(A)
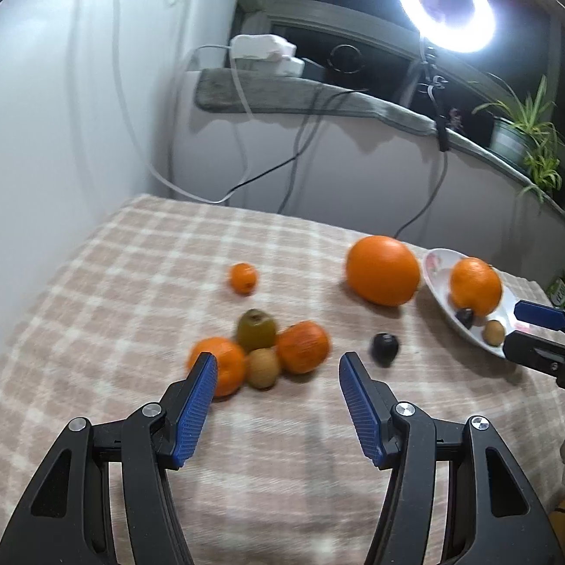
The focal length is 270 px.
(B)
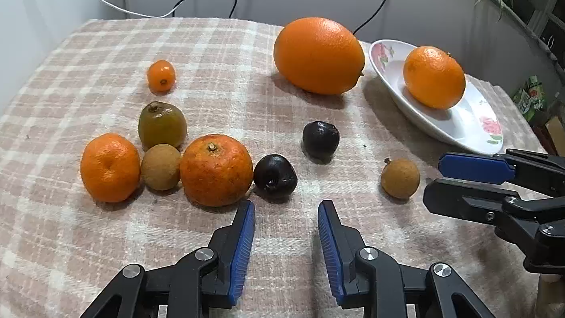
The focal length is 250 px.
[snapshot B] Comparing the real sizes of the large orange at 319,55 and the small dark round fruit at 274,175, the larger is the large orange.
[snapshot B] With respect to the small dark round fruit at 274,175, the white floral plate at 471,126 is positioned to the right in the frame.
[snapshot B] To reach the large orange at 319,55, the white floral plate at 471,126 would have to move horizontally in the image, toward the left.
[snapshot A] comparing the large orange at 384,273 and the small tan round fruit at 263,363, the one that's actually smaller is the small tan round fruit.
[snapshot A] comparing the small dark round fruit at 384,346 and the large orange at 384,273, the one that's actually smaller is the small dark round fruit.
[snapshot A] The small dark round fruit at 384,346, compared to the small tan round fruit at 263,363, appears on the right side in the image.
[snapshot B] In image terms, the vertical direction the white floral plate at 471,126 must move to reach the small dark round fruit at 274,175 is down.
